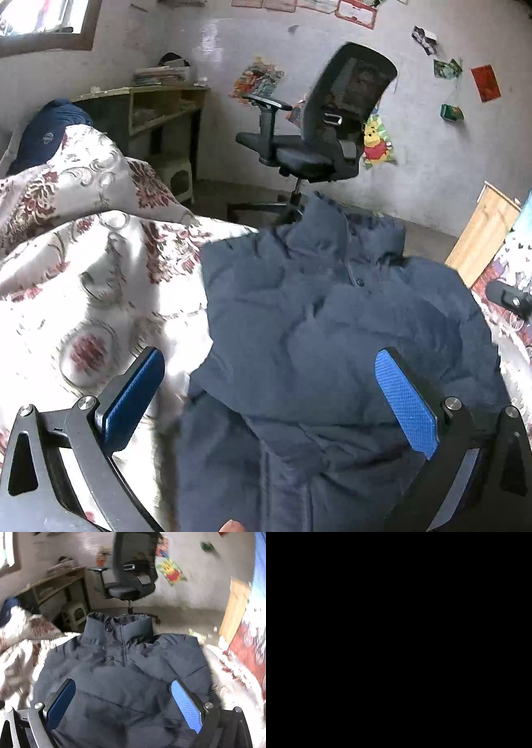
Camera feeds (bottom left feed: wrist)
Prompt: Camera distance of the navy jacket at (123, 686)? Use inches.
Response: 8 inches

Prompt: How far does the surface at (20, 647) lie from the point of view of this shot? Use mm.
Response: 350 millimeters

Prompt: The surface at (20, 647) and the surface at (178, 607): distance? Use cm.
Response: 194 centimeters

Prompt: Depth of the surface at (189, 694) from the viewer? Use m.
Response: 0.08 meters

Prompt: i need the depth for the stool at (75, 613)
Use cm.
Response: 132 centimeters

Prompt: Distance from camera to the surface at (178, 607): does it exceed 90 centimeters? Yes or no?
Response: yes

